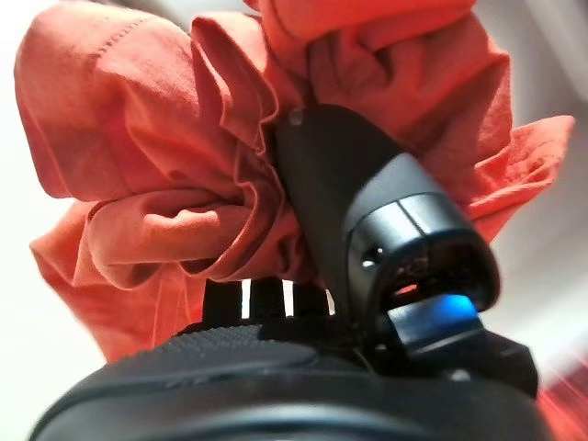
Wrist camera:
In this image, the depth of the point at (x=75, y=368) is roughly 32.6 centimetres.
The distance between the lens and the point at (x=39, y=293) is 34.4 centimetres.
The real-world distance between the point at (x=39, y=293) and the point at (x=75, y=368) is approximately 10.4 centimetres.
